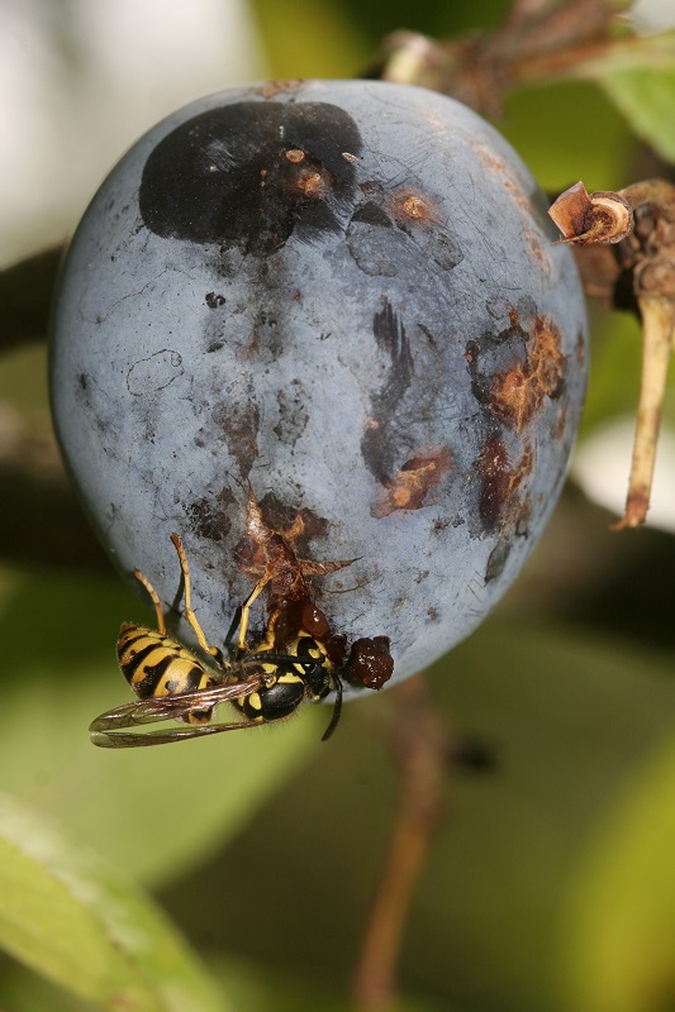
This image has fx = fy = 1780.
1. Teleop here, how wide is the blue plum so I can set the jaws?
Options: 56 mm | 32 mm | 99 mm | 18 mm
32 mm
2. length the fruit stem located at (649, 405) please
13 mm.
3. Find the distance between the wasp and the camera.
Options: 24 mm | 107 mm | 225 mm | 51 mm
107 mm
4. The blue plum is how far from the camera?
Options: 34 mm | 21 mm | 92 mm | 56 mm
92 mm
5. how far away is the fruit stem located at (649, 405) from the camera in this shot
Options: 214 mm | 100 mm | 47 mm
100 mm
